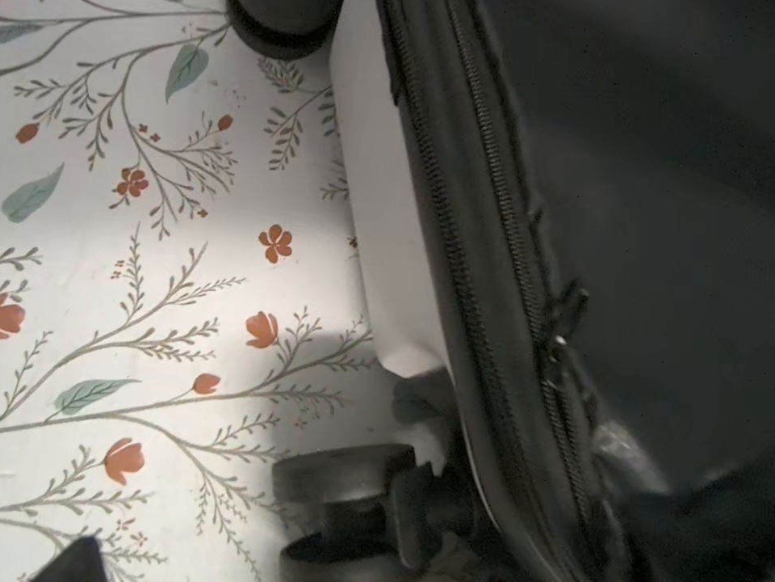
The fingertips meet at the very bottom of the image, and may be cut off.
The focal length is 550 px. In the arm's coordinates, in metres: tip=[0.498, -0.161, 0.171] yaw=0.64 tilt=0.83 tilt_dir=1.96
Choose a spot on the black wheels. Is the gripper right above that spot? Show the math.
Black wheels: pixel (345, 525)
Spot straight below the gripper: (260, 503)
Offset right in the image ≈ 0.026 m
Offset up in the image ≈ -0.005 m
Image right, in the arm's axes = (cos(yaw), sin(yaw)) = (cos(0.64), sin(0.64)) = (0.802, 0.597)
Image up, in the arm's axes = (-sin(yaw), cos(yaw)) = (-0.597, 0.802)
Move = offset right * image right + offset up * image up = 0.026 * (0.802, 0.597) + (-0.005) * (-0.597, 0.802) = (0.024, 0.012) m
Goal = tip + move = (0.498, -0.161) + (0.024, 0.012) = (0.522, -0.149) m
Length of the move = sqrt(0.024^2 + 0.012^2) = 0.027 m
Lined up (within 0.02 m)? 0.027 >= 0.02, so no
